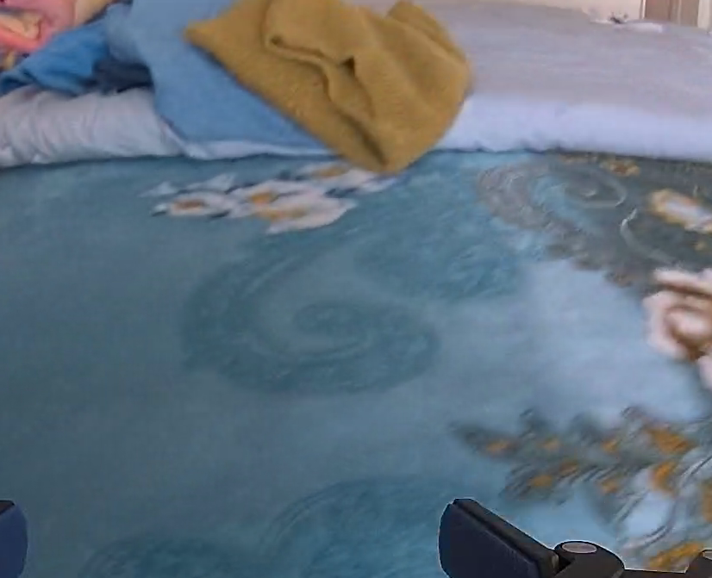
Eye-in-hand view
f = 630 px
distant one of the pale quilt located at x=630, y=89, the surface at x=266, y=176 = The pale quilt located at x=630, y=89
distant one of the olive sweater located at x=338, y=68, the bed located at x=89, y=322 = The olive sweater
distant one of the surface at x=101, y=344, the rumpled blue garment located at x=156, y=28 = The rumpled blue garment located at x=156, y=28
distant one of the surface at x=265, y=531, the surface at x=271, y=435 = The surface at x=271, y=435
